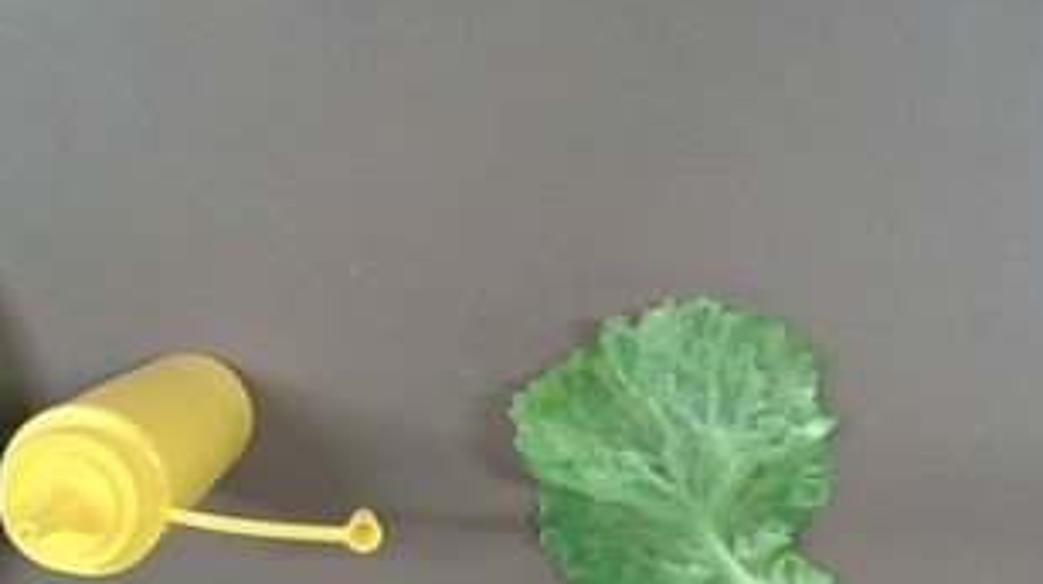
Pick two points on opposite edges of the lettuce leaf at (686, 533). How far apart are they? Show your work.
Real size ≈ 10.3 cm
Opposite edges: (557, 566), (827, 498)
Size in pixels = √((827 − 557)² + (566 − 498)²) = 278 px
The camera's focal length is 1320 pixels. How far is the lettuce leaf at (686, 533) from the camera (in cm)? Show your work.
Depth = focal length × real size / size in pixels = 1320 × 10.3 / 278 = 48.9 cm
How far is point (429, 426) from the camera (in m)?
0.49
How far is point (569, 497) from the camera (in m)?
0.48
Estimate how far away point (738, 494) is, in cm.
47.4
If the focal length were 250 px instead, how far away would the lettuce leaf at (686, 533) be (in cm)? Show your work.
Depth = focal length × real size / size in pixels = 250 × 10.3 / 278 = 9.3 cm
